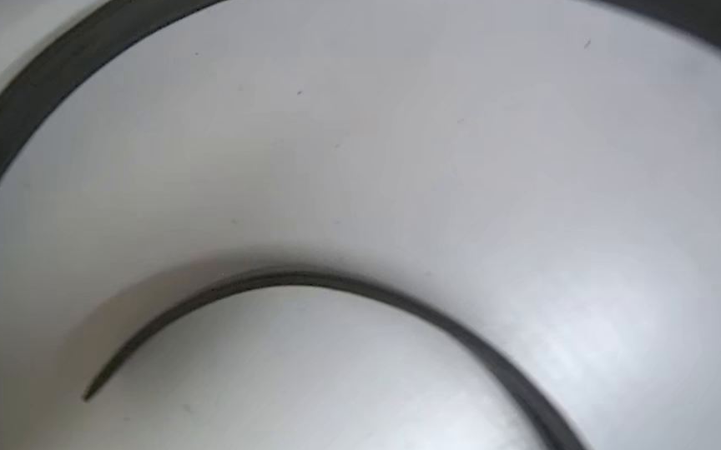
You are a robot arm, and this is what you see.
| depth to point x=590, y=75 | 22.1 centimetres |
| point x=239, y=32 → point x=64, y=116 length | 7.3 centimetres |
| point x=364, y=299 z distance from camera | 20.7 centimetres |
| spatial distance point x=590, y=75 to point x=415, y=295 | 9.8 centimetres |
